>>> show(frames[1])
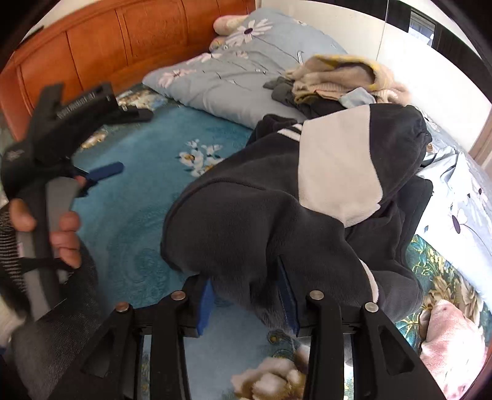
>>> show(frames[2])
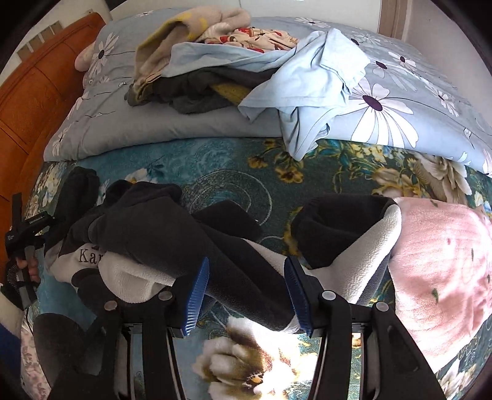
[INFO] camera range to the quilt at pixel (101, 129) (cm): 36.1
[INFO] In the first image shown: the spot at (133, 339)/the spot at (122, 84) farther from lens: spot at (122, 84)
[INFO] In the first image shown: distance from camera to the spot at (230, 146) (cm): 38.9
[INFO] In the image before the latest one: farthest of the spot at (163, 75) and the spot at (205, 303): spot at (163, 75)
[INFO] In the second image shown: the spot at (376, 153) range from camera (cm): 26.4
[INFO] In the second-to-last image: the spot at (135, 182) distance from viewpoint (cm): 33.5
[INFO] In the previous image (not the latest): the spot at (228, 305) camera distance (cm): 21.8
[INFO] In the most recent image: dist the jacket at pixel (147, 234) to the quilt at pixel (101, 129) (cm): 42.1
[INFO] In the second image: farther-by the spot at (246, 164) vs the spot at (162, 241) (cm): 13.0
